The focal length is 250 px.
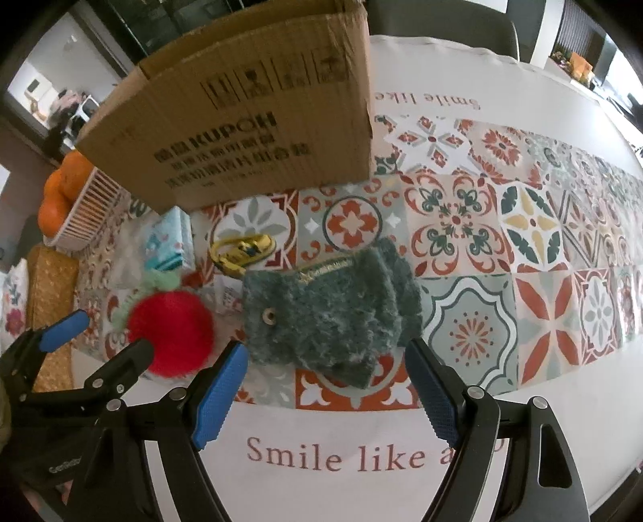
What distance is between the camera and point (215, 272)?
0.701ft

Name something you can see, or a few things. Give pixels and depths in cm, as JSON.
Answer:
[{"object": "dark green fuzzy pouch", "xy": [330, 313], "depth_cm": 15.1}]

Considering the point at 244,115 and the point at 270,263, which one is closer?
the point at 244,115

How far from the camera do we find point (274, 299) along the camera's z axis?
15.7 centimetres

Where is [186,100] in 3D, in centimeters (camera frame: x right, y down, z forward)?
(-8.3, -10.6, 10.3)

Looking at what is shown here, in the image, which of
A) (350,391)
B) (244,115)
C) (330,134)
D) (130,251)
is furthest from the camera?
(130,251)

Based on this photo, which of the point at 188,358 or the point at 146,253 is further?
the point at 146,253

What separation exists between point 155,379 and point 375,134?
34.5 cm

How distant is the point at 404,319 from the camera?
0.164 meters

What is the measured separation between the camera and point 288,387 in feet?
0.582

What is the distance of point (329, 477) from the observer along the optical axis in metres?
0.152

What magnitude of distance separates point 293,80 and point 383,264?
4.91 inches

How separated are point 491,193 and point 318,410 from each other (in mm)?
247

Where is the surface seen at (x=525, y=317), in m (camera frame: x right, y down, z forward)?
(0.170, 0.035, 0.158)

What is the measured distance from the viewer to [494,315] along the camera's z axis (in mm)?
164

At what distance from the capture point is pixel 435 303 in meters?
0.176

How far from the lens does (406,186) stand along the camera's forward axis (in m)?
0.204

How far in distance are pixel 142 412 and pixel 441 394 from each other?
0.111m
